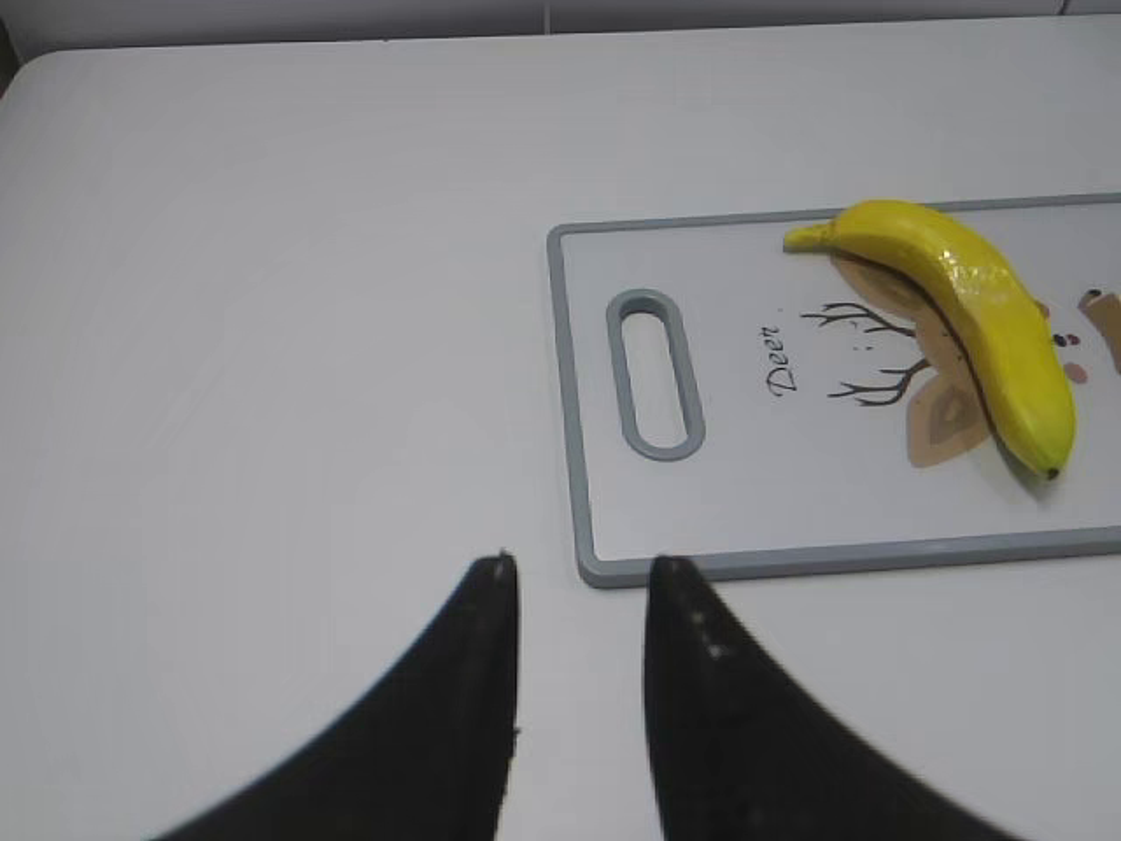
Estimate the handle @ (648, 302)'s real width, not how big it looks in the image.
4.0 cm
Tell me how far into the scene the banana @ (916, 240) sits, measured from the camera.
45.8 cm
